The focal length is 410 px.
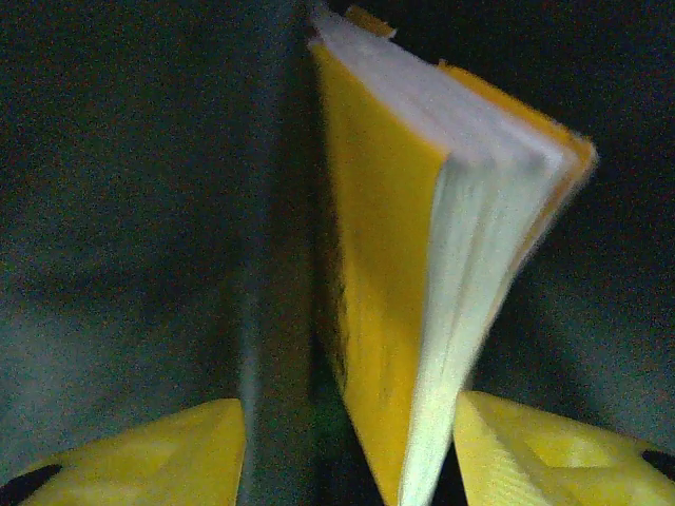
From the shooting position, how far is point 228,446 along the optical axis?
0.083m

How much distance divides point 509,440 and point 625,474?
1.6cm

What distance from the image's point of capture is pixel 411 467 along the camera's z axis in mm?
112

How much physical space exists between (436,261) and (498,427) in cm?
3.1

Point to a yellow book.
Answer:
[389,264]

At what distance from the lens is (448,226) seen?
72mm

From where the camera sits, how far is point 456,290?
0.262 ft

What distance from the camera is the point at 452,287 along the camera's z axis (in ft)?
0.261

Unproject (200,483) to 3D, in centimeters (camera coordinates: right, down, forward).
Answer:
(-2.3, 3.9, 6.8)

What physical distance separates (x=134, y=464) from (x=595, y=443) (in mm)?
79

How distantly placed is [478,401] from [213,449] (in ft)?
0.171

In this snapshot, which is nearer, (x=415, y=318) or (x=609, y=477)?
(x=609, y=477)

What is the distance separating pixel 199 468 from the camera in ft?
0.223

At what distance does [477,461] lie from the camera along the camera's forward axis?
7.9cm

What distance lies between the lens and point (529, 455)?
63 millimetres

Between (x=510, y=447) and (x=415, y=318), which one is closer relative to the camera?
(x=510, y=447)

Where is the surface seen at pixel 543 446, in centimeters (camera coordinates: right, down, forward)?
(3.5, 3.3, 7.1)
